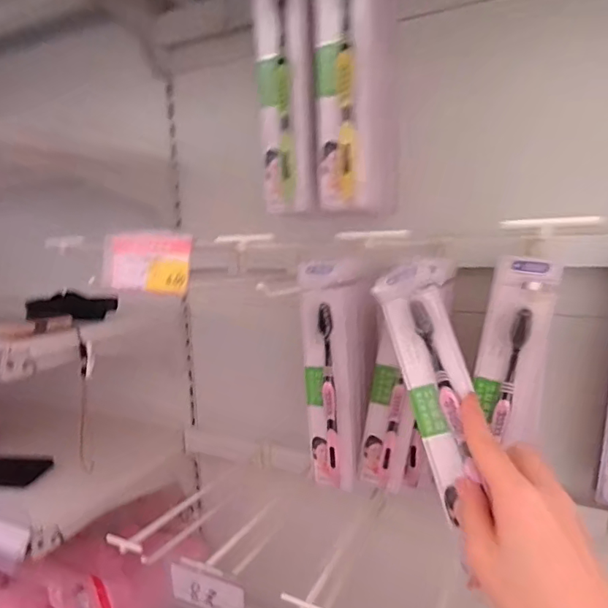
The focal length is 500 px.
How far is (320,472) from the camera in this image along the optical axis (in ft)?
1.675

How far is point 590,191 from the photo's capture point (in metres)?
0.638

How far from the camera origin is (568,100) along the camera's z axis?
1.984ft

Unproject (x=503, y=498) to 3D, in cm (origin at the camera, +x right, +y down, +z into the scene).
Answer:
(11.1, 11.0, 28.4)

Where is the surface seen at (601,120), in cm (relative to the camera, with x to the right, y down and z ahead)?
(31.1, -19.0, 60.6)

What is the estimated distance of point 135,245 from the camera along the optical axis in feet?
1.119

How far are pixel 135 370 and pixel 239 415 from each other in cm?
19.4

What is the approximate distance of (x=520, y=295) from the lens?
42.5 centimetres

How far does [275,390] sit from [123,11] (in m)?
0.555

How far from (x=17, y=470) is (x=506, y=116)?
2.416 ft

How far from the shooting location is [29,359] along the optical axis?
0.467 meters

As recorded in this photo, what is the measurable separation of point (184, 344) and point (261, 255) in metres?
0.201

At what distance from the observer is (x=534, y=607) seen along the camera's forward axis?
0.246 meters

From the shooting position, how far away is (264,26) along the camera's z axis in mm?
469

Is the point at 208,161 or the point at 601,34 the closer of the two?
the point at 601,34

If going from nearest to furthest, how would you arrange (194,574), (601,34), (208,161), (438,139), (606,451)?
(194,574)
(606,451)
(601,34)
(438,139)
(208,161)

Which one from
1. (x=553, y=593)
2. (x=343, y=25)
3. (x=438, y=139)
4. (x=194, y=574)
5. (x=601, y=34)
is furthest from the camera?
(x=438, y=139)

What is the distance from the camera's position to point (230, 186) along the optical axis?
74.9cm

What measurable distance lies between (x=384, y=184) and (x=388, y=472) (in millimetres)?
344

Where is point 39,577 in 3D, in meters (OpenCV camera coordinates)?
(-0.342, 0.354, 0.564)

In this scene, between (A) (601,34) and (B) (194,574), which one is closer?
(B) (194,574)

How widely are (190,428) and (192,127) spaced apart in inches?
17.48

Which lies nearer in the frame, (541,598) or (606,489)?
(541,598)
